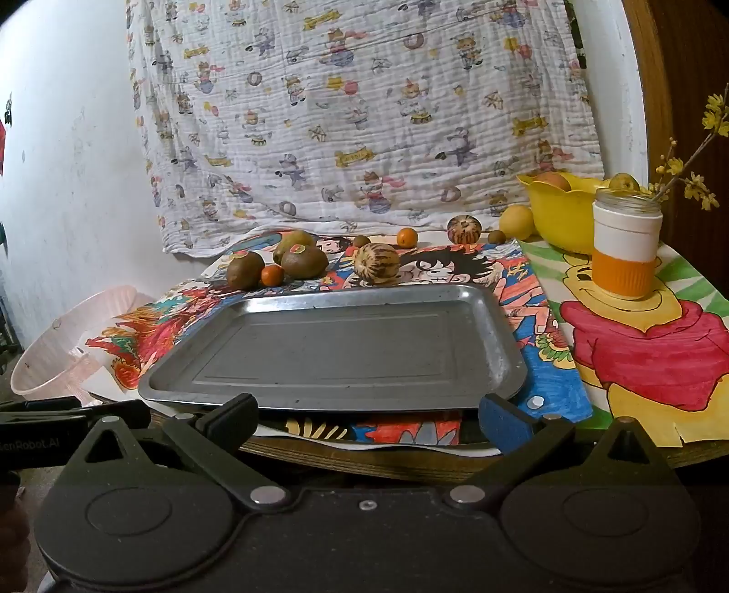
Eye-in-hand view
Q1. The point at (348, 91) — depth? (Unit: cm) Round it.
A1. Around 50 cm

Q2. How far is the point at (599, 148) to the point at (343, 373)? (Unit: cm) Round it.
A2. Around 56 cm

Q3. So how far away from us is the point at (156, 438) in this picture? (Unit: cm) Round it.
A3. Around 7 cm

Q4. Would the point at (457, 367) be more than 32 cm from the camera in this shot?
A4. No

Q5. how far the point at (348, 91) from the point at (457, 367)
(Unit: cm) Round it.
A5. Around 51 cm

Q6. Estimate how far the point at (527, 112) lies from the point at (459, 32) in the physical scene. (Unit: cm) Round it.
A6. Around 18 cm

